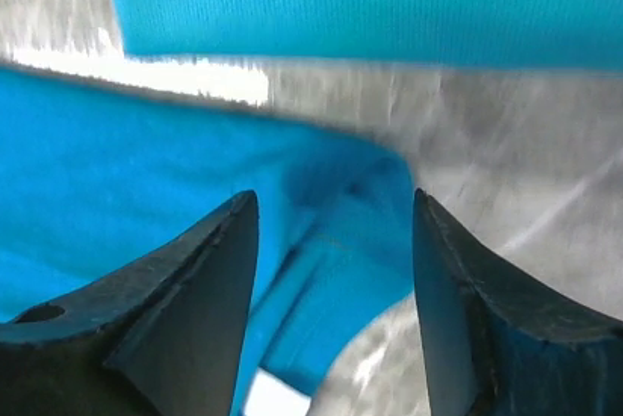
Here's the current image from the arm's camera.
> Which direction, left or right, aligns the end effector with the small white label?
Left.
